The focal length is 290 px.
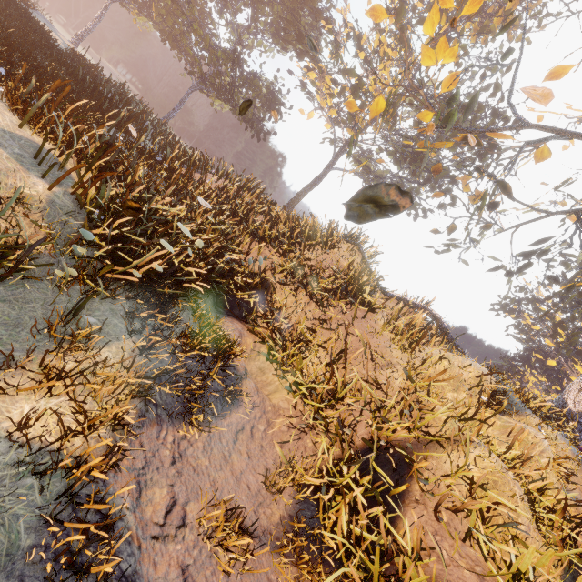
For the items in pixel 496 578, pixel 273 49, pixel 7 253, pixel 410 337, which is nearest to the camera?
pixel 7 253

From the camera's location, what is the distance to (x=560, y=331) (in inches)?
1307

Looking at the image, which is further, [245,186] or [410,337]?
[245,186]

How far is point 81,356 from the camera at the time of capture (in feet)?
13.8

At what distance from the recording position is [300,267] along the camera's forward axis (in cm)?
1185

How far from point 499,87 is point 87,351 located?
33020mm

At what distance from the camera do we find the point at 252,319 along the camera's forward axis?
9.43 meters

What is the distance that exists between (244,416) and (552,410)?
617 inches

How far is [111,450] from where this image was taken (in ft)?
10.5

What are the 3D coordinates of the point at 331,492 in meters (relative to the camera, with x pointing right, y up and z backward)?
(0.76, -3.80, -5.48)

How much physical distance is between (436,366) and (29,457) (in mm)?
9704

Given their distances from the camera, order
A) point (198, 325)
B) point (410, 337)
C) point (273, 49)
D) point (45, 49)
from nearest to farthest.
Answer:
point (198, 325)
point (410, 337)
point (45, 49)
point (273, 49)

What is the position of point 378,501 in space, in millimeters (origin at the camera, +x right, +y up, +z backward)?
(1699, -4075, -5633)

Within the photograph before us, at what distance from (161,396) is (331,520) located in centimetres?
377

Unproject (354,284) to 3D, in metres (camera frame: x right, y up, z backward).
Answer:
(2.47, 0.27, -11.36)

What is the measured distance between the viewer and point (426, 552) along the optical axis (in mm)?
5156

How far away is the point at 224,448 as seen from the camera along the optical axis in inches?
222

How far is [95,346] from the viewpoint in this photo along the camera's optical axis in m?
4.53

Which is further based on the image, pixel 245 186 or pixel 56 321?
pixel 245 186

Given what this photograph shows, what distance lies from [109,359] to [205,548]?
303 cm

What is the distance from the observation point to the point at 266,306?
33.0 feet

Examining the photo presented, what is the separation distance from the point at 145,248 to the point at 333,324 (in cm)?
638
